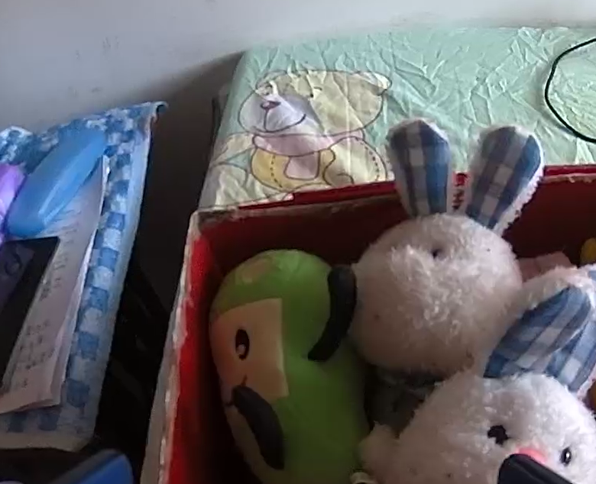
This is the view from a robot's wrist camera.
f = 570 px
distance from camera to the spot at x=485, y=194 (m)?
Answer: 0.238 meters
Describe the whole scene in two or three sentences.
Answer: An open red box in the foreground holds two fluffy white toy rabbits with blue and white checked ears, next to a green plush toy. Behind it is a surface covered by a wrinkled pale green cloth printed with a cartoon bear. On the left, papers, a blue case and a dark flat object lie on a blue and white checked cloth.
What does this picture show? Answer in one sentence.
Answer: It shows a red box holding soft toys, including two white rabbits with checked ears and a green plush toy, between two cloth-covered surfaces.
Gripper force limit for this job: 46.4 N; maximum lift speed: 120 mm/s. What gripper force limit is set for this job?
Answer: The gripper force limit is 46.4 N.
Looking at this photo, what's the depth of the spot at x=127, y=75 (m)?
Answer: 0.700 meters
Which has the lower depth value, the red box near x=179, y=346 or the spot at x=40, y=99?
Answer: the red box near x=179, y=346
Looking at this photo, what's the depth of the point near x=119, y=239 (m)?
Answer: 0.500 meters
